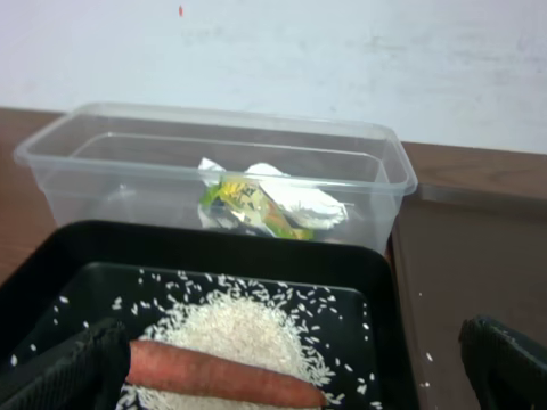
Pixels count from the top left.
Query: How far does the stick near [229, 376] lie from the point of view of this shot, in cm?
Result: 22.3 centimetres
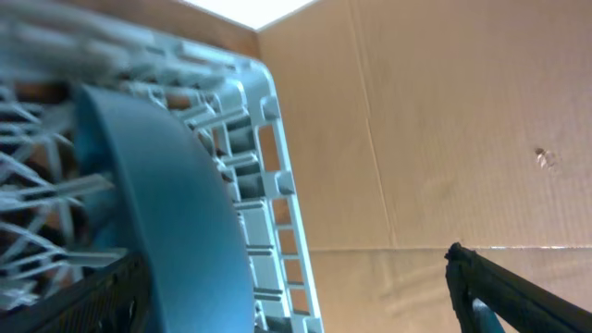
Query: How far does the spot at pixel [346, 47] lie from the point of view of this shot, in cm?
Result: 45.6 centimetres
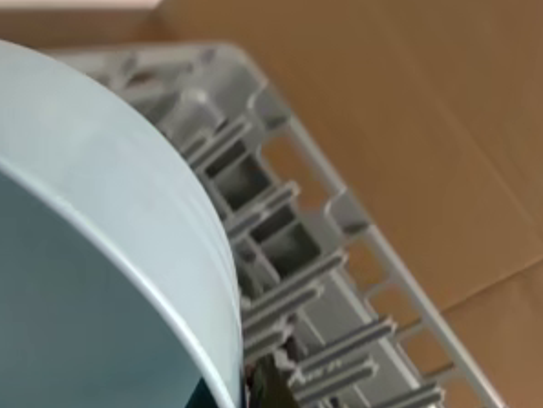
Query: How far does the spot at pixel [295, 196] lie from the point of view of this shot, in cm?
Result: 44.5 centimetres
